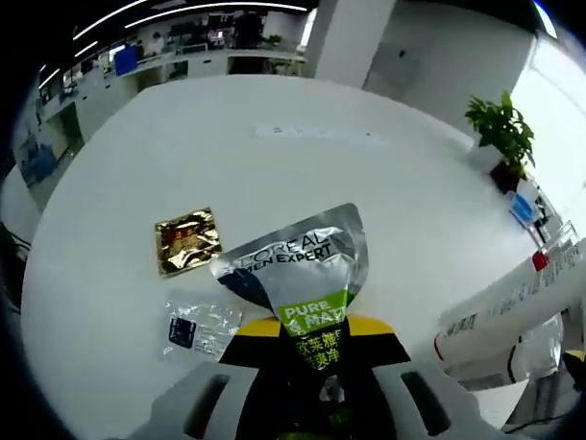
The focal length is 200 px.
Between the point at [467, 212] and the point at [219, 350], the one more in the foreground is the point at [219, 350].
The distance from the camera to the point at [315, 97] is 20.5 in.
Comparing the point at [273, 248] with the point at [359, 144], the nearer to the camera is the point at [273, 248].
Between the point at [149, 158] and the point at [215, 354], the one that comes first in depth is the point at [215, 354].
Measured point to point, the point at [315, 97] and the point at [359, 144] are 11.2 in apart.
